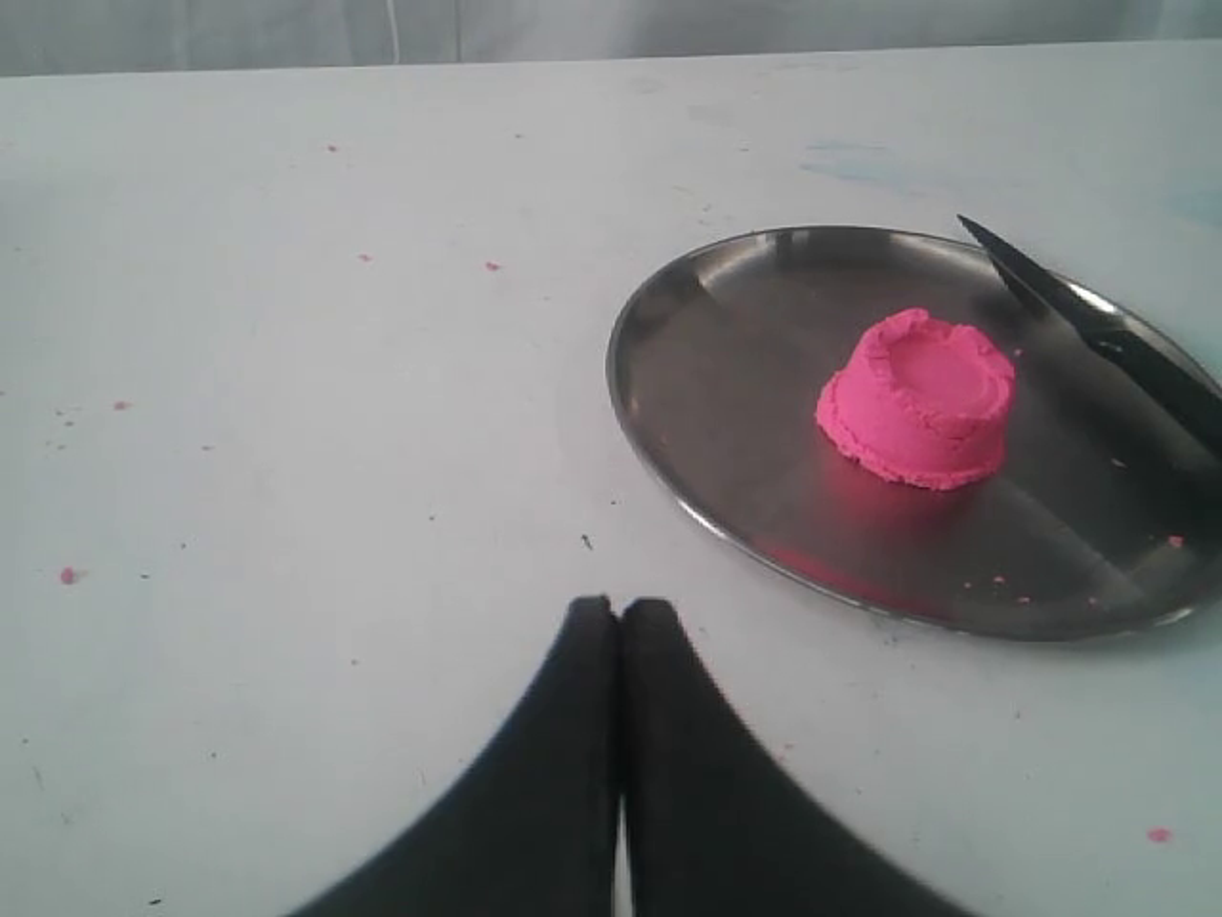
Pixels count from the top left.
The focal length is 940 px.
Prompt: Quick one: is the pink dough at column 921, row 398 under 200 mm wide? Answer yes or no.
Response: yes

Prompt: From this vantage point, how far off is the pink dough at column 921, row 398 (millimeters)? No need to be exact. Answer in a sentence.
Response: I'd say 351 mm.

